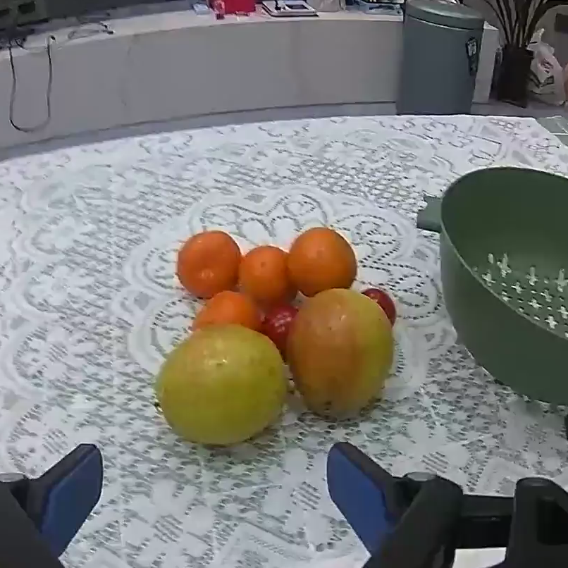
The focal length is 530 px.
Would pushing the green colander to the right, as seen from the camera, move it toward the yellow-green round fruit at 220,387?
no
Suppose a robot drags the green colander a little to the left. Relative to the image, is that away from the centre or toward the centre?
toward the centre
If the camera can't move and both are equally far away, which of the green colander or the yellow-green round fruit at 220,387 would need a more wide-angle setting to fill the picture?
the green colander
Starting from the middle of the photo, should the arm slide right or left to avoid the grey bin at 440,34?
left
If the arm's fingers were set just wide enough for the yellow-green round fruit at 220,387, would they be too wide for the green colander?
no
